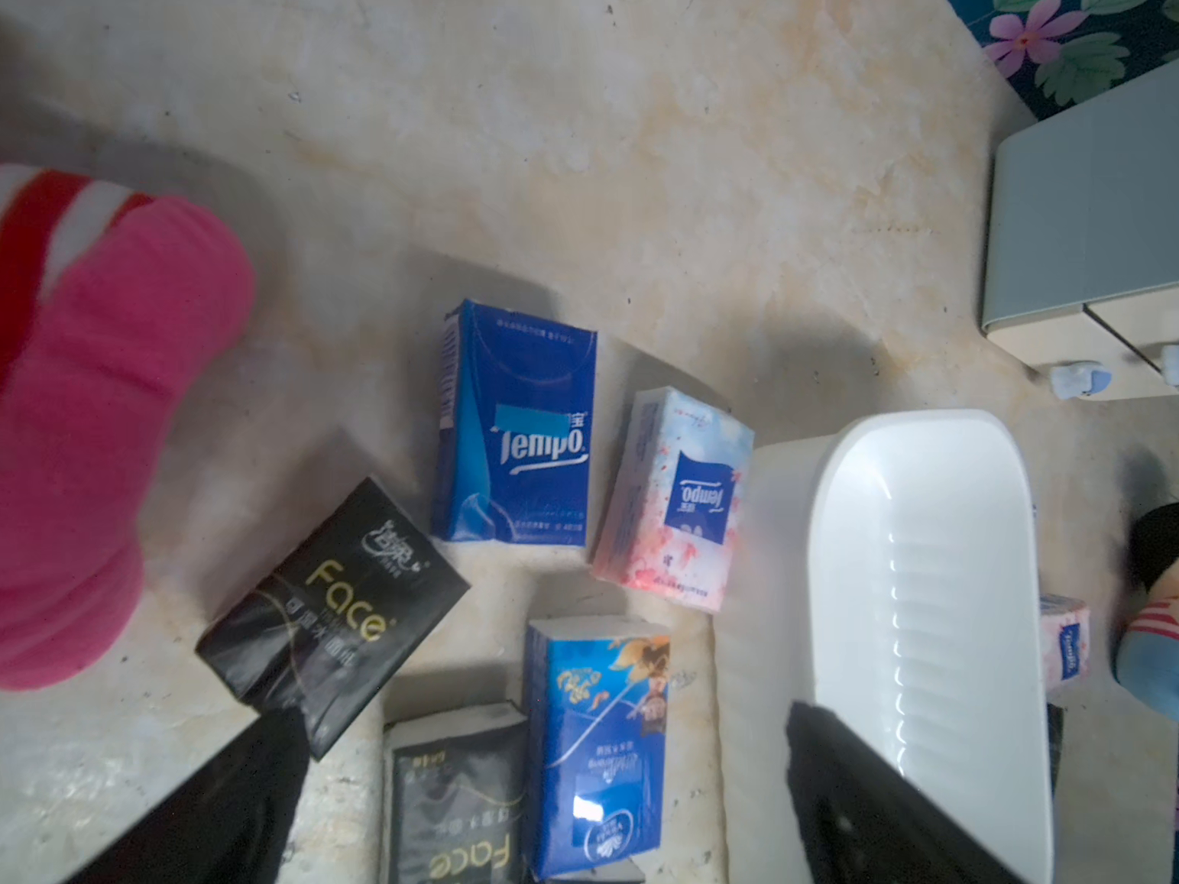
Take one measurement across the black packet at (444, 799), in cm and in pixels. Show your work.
Actual size ≈ 4.4 cm
Opposite edges: (382, 797), (521, 802)
Apparent size = √((521 − 382)² + (802 − 797)²) = 139 px
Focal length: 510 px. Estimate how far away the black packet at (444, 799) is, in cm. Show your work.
Distance from the camera = focal length × actual size / apparent size = 510 × 4.4 / 139 = 16.1 cm
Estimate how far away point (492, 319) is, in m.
0.166
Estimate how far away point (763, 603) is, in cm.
20.1
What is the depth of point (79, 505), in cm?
9.1
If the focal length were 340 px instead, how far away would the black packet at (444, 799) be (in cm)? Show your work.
Distance from the camera = focal length × actual size / apparent size = 340 × 4.4 / 139 = 10.8 cm
